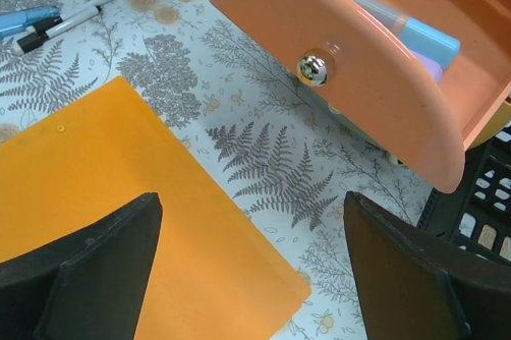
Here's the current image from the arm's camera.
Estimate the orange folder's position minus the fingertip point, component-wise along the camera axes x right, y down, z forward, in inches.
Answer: -1.1, 4.4, 8.8
